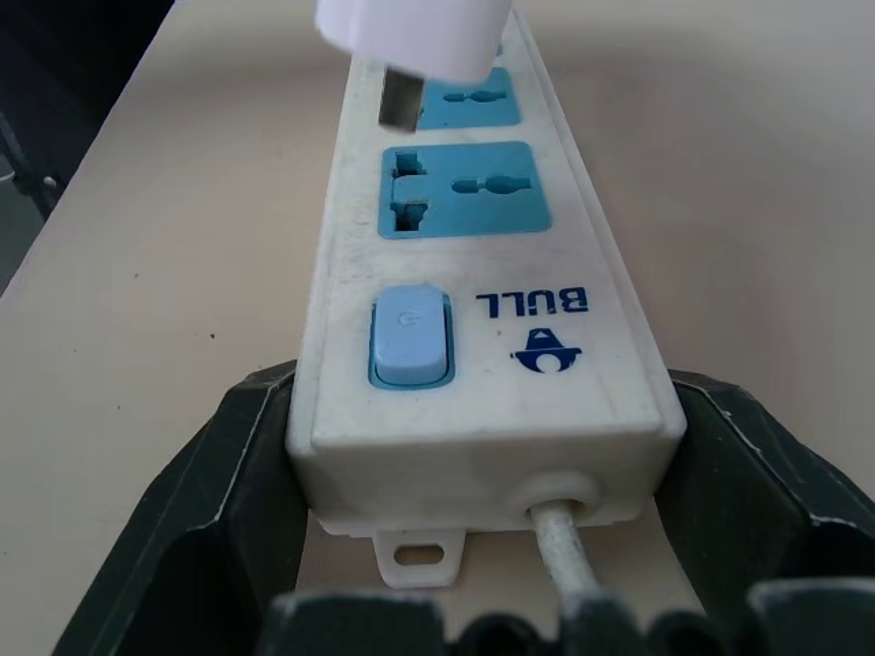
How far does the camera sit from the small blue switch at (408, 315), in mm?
Depth: 80mm.

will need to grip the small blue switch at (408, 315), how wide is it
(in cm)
roughly 1.1cm

